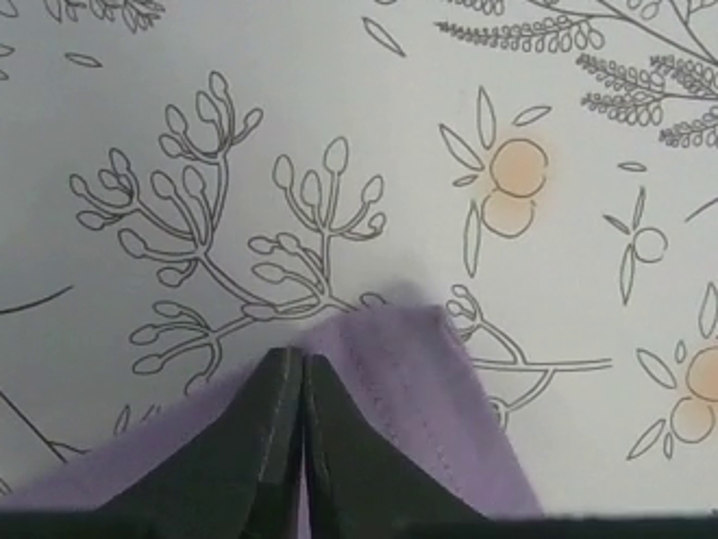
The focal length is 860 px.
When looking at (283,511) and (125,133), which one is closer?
(283,511)

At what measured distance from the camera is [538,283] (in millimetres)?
157

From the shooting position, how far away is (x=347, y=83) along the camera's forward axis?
14.3 centimetres

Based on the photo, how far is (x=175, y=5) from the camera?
13.6cm

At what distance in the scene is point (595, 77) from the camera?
150 millimetres

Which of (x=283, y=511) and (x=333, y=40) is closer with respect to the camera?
(x=283, y=511)

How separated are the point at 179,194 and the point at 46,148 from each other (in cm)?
2.3

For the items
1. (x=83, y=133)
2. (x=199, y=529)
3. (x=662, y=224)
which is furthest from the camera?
(x=662, y=224)

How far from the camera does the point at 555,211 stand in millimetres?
154

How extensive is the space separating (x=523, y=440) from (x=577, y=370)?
17 millimetres

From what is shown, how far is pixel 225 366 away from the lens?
0.492ft

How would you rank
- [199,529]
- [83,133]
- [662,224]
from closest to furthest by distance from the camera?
[199,529] → [83,133] → [662,224]

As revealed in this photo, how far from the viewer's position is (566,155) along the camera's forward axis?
152 mm

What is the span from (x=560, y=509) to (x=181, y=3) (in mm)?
116

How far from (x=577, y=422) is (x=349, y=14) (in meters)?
0.086

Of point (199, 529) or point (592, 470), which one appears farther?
point (592, 470)

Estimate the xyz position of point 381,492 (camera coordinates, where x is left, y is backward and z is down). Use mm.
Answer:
(-2, -86, 22)

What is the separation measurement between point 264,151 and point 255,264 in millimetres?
19

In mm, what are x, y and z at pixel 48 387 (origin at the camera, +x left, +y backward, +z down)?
(54, -145, 21)

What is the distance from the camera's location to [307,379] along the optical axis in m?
0.129

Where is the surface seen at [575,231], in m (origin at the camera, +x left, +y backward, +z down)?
(-0.039, -0.156, -0.007)

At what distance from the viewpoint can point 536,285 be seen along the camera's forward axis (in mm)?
157

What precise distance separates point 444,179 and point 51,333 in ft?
0.240
